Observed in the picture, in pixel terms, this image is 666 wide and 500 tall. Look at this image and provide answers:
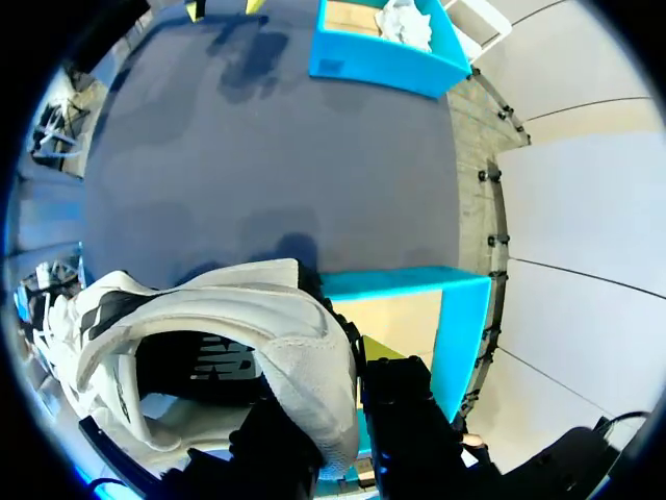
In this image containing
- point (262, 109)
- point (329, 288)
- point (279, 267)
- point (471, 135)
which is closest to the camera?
point (279, 267)

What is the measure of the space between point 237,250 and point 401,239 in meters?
0.308

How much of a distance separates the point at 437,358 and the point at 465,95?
192.7 centimetres

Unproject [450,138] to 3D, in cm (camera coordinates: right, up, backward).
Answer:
(24.0, 27.7, -42.0)

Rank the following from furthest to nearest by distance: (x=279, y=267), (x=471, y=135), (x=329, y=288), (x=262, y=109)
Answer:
(x=471, y=135), (x=262, y=109), (x=329, y=288), (x=279, y=267)

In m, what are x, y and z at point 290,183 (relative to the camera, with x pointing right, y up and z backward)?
(-0.099, 0.126, -0.360)

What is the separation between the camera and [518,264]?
1.300 m

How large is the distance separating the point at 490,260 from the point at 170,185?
1.908 meters

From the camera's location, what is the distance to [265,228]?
1.183 ft

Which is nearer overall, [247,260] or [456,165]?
[247,260]

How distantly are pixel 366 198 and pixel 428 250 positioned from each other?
0.170 metres

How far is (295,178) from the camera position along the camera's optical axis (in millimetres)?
360

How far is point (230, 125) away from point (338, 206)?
0.873 ft

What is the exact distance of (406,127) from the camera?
1.289 ft

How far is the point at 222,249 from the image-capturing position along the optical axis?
346mm

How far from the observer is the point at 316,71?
31.5 cm

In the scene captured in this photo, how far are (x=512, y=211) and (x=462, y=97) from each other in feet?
3.297

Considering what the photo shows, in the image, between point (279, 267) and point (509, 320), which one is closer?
point (279, 267)

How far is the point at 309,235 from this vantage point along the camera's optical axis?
14.96 inches

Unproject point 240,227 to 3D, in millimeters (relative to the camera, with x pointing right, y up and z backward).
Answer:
(-186, 50, -350)

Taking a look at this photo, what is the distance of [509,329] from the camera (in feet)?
4.611

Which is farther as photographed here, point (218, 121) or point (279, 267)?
point (218, 121)

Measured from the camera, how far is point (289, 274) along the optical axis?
0.407 feet
